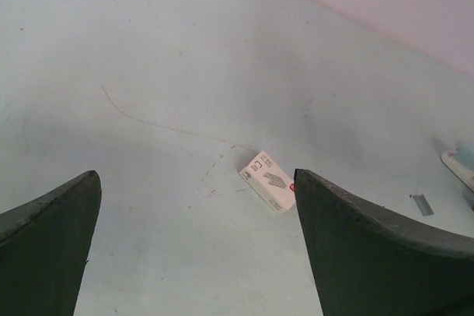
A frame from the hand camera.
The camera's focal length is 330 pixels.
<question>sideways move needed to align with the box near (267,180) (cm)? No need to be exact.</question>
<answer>Right: 6 cm.</answer>
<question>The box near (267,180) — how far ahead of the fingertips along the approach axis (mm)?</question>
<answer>Approximately 84 mm.</answer>
